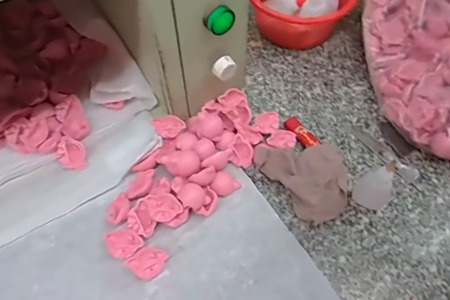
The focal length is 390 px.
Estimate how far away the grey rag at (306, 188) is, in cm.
42.3
